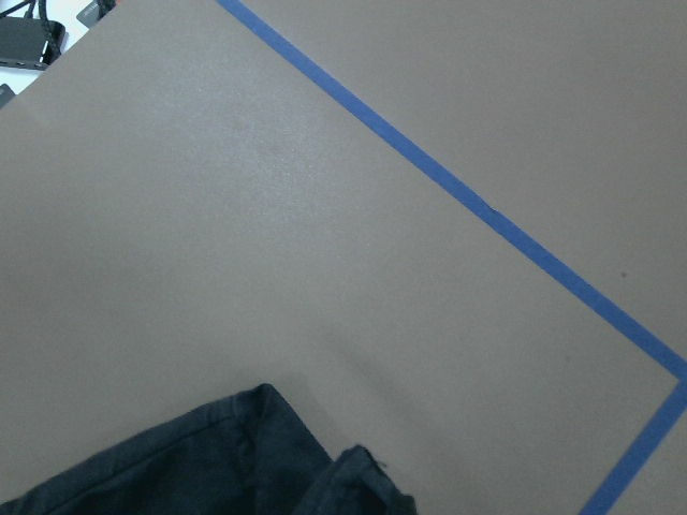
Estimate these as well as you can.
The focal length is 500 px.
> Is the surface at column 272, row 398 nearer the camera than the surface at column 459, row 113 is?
yep
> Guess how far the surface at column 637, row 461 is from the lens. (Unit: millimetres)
242 millimetres
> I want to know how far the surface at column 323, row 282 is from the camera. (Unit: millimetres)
274 millimetres
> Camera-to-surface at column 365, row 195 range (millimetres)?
285 millimetres
